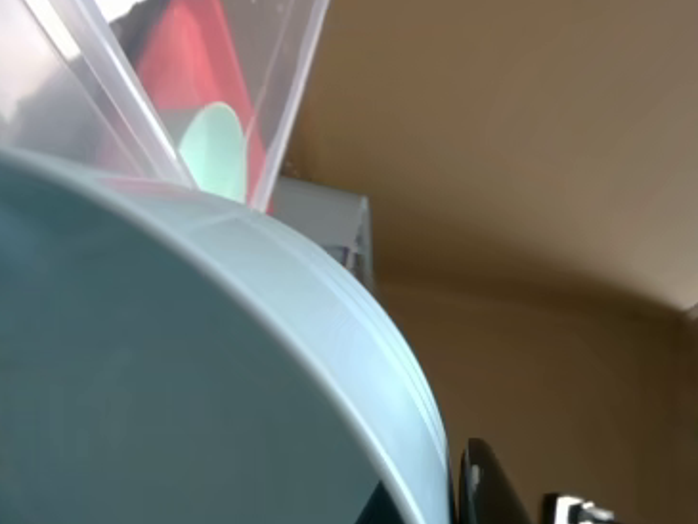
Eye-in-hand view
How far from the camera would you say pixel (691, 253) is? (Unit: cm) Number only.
92.8

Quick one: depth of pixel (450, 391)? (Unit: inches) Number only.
46.3

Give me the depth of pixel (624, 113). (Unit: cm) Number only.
66.2

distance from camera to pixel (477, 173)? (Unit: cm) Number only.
82.9

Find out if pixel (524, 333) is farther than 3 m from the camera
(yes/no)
no

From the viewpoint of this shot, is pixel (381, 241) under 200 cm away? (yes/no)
yes

